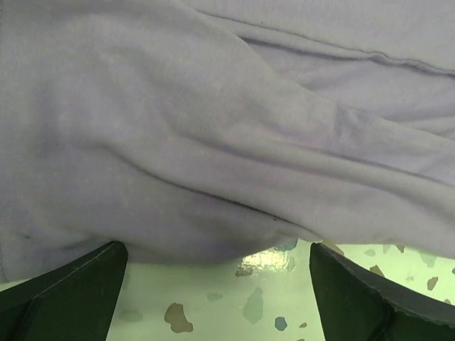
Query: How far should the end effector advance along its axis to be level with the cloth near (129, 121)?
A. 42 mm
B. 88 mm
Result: A
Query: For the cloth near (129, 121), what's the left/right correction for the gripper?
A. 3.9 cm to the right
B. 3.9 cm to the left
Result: B
